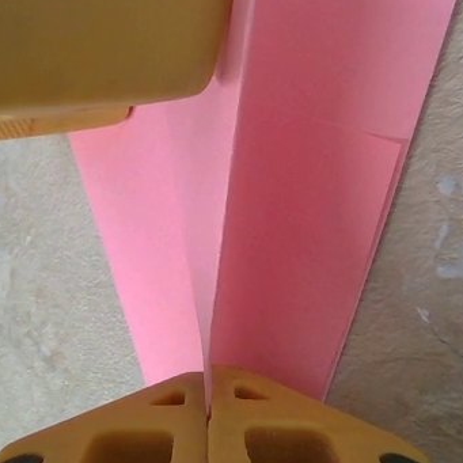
what's the in-plane offset to the sheet at x=321, y=150 from the tool tip's line
[a] 2 centimeters right, 4 centimeters down
[b] 2 centimeters right, 4 centimeters up
Answer: [b] 2 centimeters right, 4 centimeters up
how far ahead of the gripper tips is the sheet at x=321, y=150 along its axis
No need to be exact.
Answer: 1 centimeter
